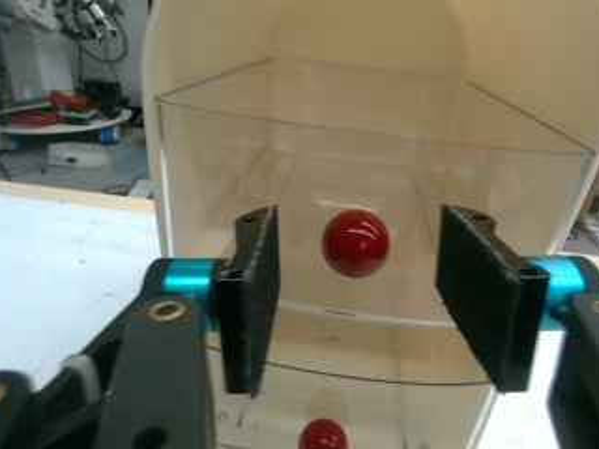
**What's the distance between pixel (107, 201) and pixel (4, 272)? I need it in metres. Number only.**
0.14

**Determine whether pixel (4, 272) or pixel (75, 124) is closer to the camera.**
pixel (4, 272)

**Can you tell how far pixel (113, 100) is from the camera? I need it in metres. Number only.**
2.95

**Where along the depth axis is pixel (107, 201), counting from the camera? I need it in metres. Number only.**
0.43

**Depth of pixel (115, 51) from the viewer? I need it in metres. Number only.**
3.03

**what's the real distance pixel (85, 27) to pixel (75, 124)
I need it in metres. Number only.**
0.70

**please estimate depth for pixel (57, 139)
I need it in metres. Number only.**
2.71

